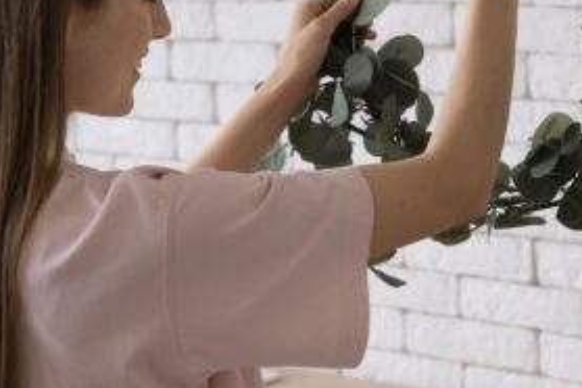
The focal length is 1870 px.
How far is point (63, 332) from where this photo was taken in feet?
5.05

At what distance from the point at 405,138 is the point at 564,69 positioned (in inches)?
24.8

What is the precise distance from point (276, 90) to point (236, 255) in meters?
0.35

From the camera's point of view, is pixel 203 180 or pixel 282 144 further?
pixel 282 144

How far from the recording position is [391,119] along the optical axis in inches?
71.0

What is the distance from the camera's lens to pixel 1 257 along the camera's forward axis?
1.54 meters

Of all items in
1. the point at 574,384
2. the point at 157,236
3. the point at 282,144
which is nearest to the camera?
the point at 157,236

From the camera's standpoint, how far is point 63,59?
156cm

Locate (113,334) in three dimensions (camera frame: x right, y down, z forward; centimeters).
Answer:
(-14, 11, 153)

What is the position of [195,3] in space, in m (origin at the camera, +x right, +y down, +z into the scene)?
(-0.15, -0.29, 2.84)

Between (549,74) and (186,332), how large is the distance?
1.04m

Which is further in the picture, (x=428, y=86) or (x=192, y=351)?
(x=428, y=86)

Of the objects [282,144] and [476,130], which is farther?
[282,144]

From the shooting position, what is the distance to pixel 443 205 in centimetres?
156

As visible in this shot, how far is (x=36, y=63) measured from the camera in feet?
5.06

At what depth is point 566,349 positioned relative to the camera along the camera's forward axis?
249 centimetres

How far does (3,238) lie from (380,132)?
427 mm

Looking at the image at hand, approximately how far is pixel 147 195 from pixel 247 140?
1.07 ft

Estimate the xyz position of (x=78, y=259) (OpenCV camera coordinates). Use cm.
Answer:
(-17, 5, 152)

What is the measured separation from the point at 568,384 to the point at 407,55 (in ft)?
2.74

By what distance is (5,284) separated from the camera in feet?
5.06

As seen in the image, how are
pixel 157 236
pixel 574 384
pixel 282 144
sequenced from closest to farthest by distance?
1. pixel 157 236
2. pixel 282 144
3. pixel 574 384

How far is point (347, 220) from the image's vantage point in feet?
5.05
